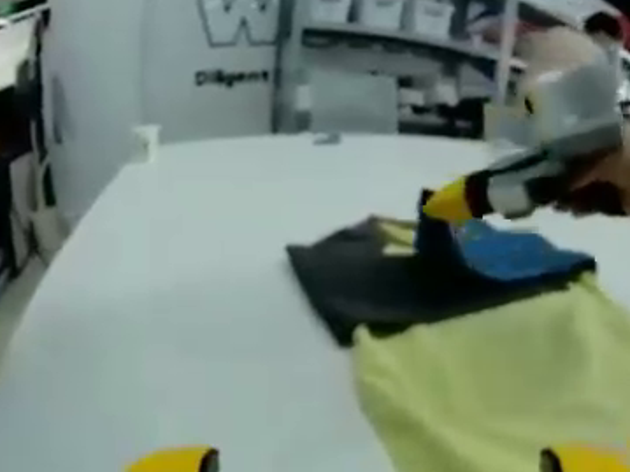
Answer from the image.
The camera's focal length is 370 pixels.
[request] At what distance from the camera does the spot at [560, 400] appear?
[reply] about 8.5 inches
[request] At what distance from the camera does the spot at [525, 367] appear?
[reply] about 9.9 inches
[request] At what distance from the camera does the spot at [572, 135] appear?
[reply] about 9.0 inches
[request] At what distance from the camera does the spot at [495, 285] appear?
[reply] about 14.0 inches
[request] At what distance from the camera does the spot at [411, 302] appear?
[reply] about 12.8 inches
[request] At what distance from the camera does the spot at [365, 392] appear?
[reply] about 9.3 inches
